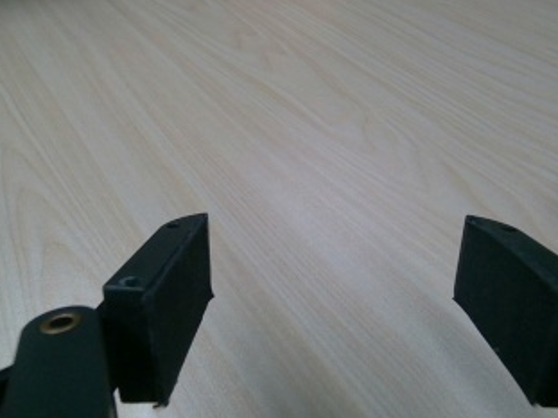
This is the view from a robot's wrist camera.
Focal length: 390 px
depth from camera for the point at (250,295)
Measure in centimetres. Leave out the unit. 16.4
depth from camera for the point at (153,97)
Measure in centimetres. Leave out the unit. 25.7
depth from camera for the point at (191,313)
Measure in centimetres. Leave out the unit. 8.8
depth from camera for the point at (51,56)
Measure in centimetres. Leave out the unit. 29.5
